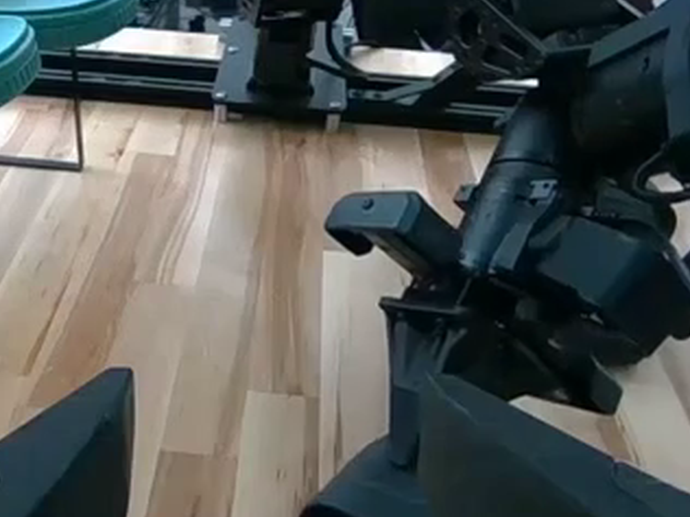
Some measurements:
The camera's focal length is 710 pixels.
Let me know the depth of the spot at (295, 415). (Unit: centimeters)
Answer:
42.0 centimeters
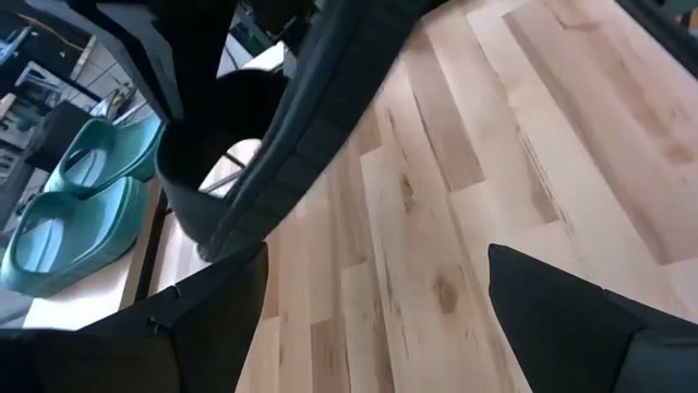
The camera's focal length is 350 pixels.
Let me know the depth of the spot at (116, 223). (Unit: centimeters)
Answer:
34.6 centimeters
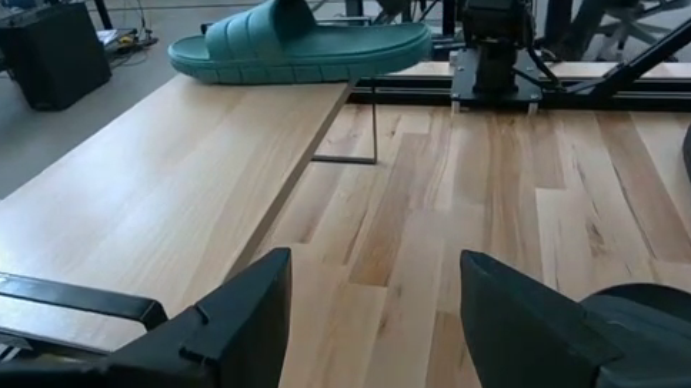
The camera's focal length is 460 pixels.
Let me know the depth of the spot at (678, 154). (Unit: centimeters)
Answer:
55.0 centimeters
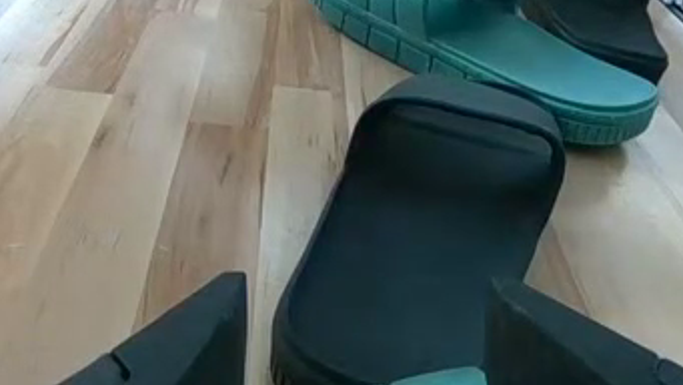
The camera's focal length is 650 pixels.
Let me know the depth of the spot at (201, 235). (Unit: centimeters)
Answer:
28.9 centimeters
